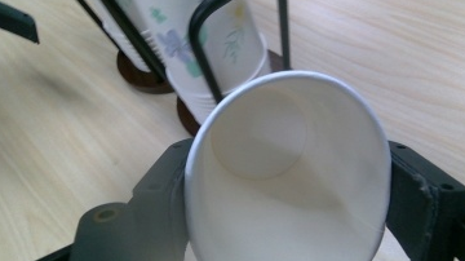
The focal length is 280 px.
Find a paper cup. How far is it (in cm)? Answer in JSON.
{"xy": [288, 168], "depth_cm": 15.3}
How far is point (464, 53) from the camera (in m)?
0.238
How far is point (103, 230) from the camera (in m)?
0.059
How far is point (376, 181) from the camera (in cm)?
8.9
